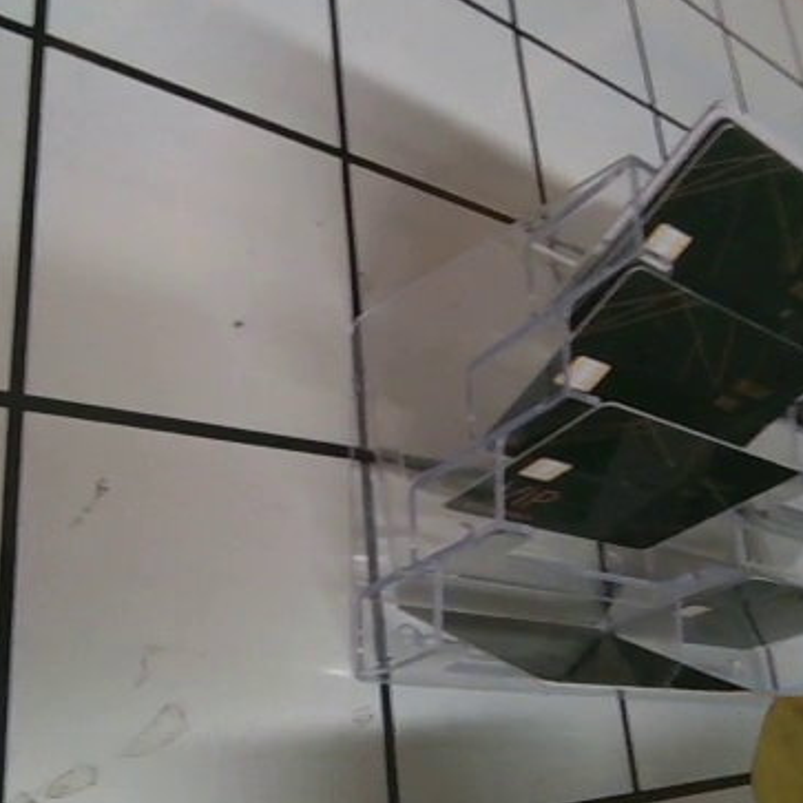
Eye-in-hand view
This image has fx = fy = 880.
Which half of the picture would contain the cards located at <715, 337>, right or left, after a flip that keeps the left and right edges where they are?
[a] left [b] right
b

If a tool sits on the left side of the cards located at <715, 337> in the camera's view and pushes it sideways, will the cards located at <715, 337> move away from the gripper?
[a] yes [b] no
a

